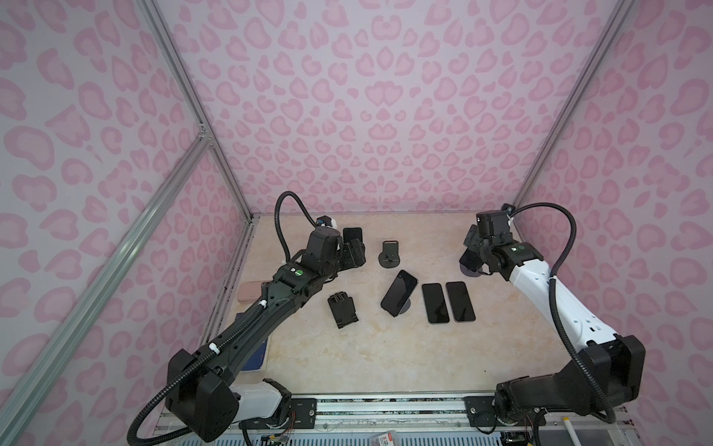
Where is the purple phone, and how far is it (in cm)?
(435, 301), 95.2 cm
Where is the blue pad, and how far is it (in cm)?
(260, 359), 82.0 cm
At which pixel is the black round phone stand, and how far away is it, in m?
(388, 259), 1.023 m
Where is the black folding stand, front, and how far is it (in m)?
(342, 306), 0.865 m
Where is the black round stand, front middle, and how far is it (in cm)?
(407, 308), 94.6 cm
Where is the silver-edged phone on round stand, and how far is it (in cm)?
(461, 305), 94.7 cm
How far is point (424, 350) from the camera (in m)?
0.860
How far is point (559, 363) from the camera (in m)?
0.839
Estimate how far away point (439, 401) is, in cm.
77.8
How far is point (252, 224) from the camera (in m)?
1.218
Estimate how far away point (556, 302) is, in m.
0.482
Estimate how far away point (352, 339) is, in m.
0.878
